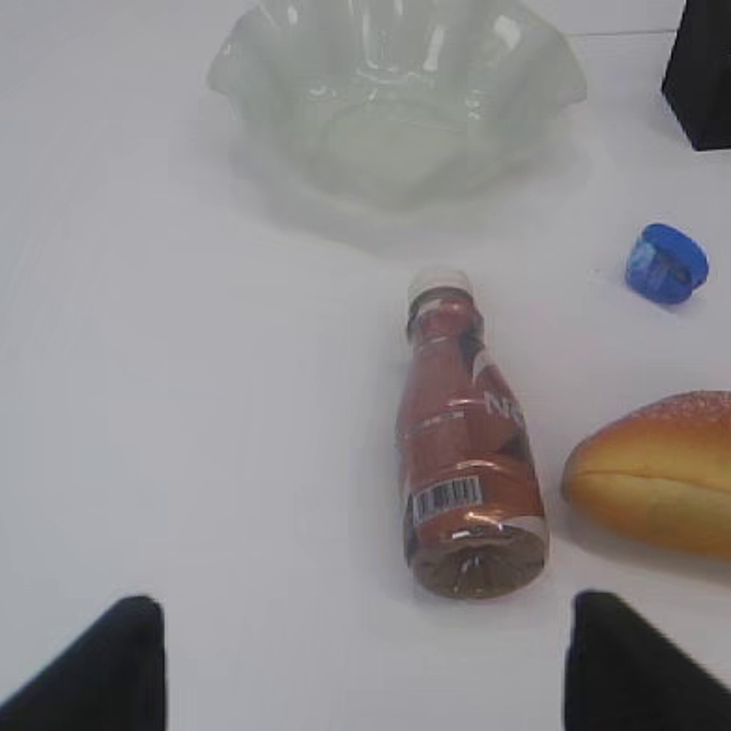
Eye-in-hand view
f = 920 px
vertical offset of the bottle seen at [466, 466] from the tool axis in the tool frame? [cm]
It's 7.3 centimeters down in the gripper's frame.

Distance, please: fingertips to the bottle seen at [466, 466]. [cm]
About 24.2 centimeters straight-line.

